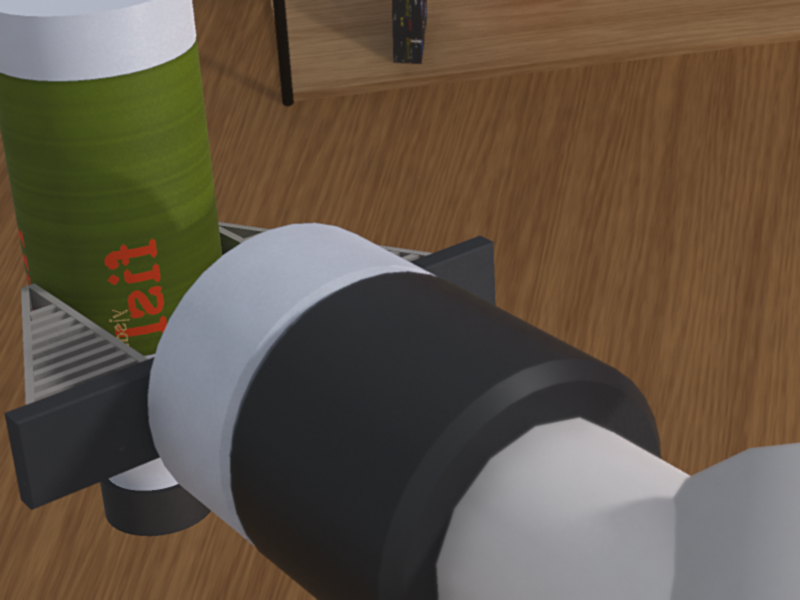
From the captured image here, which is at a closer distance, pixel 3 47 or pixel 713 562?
pixel 713 562

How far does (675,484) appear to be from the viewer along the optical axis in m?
0.28

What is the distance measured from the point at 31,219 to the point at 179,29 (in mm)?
58

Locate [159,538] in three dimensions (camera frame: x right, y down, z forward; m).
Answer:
(-0.243, 0.241, 1.700)

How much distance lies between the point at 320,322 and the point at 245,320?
1.9cm

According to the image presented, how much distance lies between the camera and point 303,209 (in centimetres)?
199.2

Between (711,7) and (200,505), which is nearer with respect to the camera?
(200,505)

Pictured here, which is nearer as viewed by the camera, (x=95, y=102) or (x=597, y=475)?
(x=597, y=475)

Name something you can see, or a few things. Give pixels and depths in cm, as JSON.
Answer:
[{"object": "bottle", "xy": [112, 185], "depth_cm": 39.0}]

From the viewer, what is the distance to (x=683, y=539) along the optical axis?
263 millimetres

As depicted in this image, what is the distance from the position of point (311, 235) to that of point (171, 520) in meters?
0.12

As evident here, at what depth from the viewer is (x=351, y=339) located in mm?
315

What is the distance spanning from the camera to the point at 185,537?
5.579 ft

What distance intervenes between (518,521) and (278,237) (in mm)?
97

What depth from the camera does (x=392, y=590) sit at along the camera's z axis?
0.957 feet

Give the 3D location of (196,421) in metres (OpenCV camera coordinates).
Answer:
(-0.041, 0.024, 0.337)

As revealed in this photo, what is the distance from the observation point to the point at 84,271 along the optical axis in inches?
15.75

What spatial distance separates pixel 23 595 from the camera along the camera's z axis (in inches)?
65.36
